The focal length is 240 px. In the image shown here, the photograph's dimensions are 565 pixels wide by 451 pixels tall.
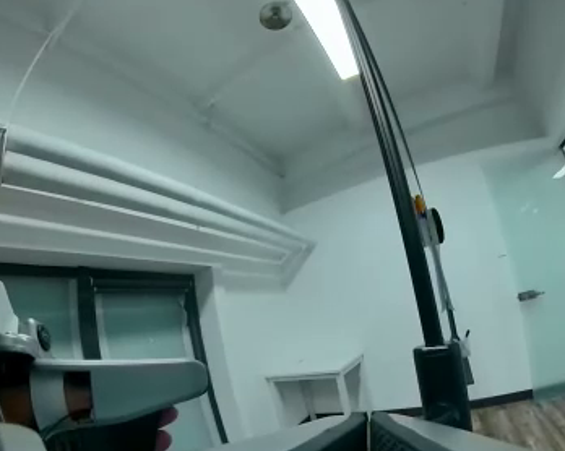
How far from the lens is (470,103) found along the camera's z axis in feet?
7.254

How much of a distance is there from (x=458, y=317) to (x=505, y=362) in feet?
2.072

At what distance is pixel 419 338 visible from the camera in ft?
6.105

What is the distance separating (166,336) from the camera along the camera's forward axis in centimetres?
194.4

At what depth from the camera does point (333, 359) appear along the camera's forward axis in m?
2.143

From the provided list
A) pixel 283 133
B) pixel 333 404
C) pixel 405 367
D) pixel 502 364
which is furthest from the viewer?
pixel 283 133

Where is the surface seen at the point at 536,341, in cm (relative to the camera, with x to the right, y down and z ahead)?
(211.6, 88.9, 117.5)

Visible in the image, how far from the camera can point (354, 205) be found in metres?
2.631

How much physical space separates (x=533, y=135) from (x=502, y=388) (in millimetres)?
2604

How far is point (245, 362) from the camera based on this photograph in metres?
2.039

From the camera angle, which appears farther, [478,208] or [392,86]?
[392,86]

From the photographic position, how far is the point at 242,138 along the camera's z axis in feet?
9.862

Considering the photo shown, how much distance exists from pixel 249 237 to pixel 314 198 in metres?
1.040

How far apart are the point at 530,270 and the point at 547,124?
64.45 inches

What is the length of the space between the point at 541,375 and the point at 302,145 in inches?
146.79

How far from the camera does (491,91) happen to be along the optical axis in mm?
2094

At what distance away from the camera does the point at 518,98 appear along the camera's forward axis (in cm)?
188.5

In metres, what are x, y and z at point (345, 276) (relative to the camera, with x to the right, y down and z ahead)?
(0.639, 0.525, 2.484)

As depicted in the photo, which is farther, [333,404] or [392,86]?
[392,86]

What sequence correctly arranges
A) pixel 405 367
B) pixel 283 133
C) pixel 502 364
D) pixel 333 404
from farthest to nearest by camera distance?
1. pixel 283 133
2. pixel 333 404
3. pixel 405 367
4. pixel 502 364

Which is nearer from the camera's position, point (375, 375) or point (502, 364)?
point (502, 364)

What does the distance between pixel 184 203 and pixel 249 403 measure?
1686 mm

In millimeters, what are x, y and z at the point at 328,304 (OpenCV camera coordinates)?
(470, 834, 2512)
